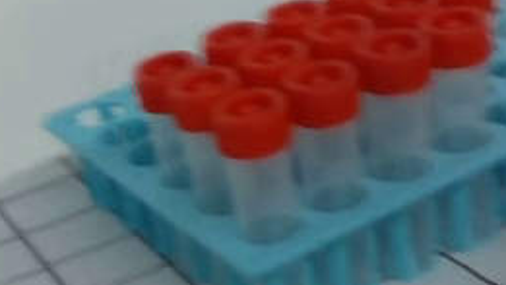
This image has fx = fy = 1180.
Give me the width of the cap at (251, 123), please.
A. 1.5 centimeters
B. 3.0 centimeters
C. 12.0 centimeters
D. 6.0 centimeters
B
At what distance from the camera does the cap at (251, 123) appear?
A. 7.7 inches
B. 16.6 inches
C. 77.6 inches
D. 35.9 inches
B
